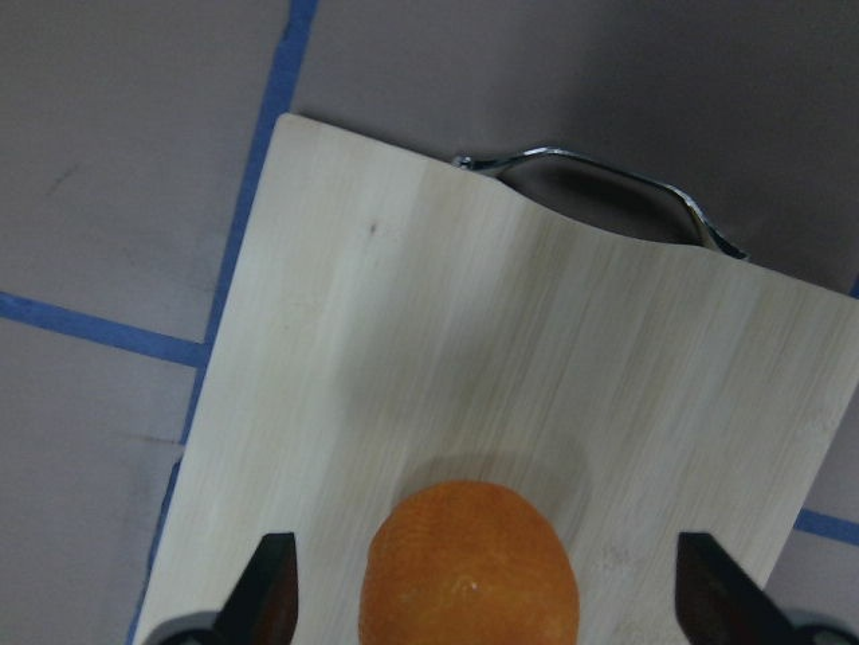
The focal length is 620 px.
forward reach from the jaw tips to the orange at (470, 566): 2.2 centimetres
